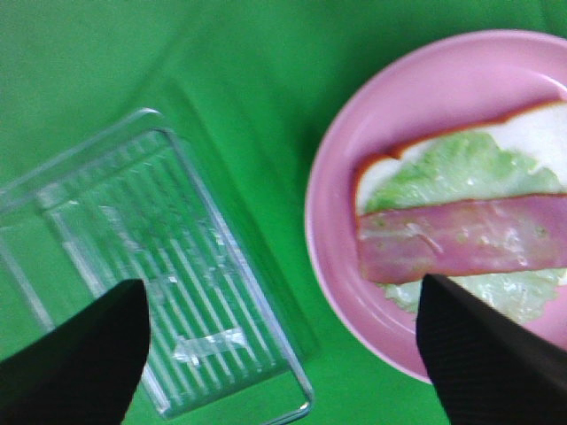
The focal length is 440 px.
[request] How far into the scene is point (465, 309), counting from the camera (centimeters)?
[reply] 9.6 cm
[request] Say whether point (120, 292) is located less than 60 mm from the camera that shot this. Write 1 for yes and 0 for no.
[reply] 0
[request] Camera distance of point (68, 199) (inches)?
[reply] 12.1 in
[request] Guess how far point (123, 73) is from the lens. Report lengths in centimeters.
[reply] 28.6 cm
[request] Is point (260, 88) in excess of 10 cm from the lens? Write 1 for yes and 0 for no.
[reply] 1
